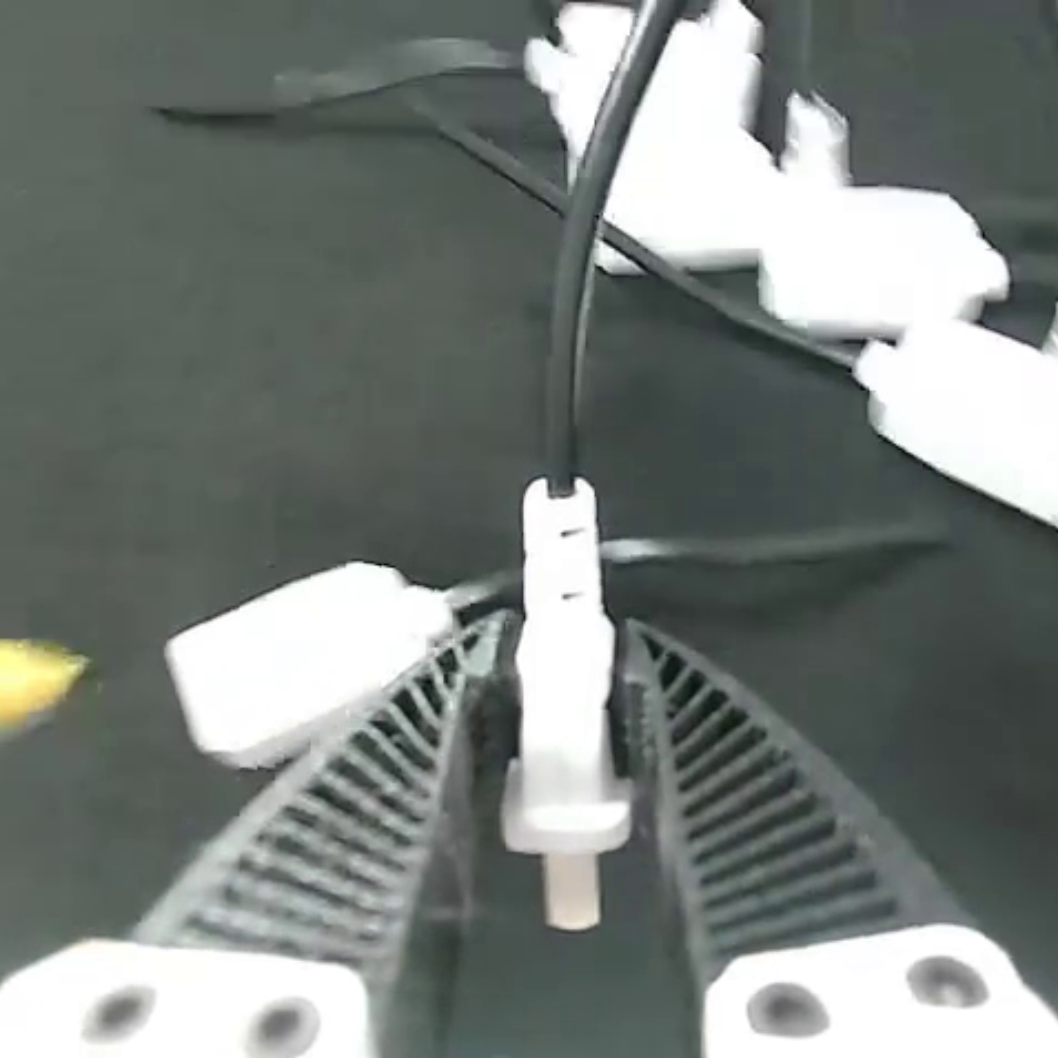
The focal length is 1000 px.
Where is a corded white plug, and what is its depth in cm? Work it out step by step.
Pixel: (1025, 422)
Edges: (985, 328), (1022, 509)
Size in pixels = sqrt((1022 - 985)^2 + (509 - 328)^2) = 185 px
True size: about 4.4 cm
Distance = focal length * true size / size in pixels = 1000 * 4.4 / 185 = 23.8 cm
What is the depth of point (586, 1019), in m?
0.21
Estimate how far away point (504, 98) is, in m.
0.32
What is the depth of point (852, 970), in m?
0.08
